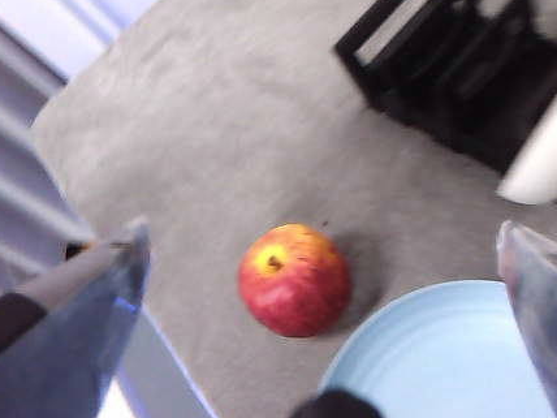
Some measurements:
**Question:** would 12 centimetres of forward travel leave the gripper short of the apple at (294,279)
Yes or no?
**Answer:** yes

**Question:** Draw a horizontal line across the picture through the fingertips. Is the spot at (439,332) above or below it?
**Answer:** below

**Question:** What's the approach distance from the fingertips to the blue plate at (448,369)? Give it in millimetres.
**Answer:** approx. 165 millimetres

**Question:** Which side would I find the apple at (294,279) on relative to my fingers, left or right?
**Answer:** left

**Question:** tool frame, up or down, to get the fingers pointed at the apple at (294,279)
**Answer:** down

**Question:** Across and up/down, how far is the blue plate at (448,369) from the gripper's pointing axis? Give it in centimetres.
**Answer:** right: 7.4 centimetres, down: 19.6 centimetres

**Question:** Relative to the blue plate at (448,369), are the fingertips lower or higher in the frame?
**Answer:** higher

